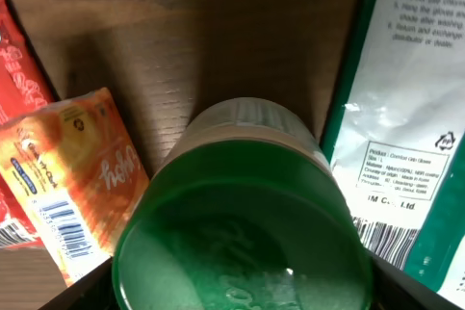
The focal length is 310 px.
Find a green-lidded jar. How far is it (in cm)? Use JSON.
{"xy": [244, 264], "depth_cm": 7.4}
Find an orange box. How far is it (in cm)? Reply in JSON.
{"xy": [62, 151], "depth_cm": 10.7}
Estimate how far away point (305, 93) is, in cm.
14.0
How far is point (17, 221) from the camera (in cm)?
15.2
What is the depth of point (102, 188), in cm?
12.0
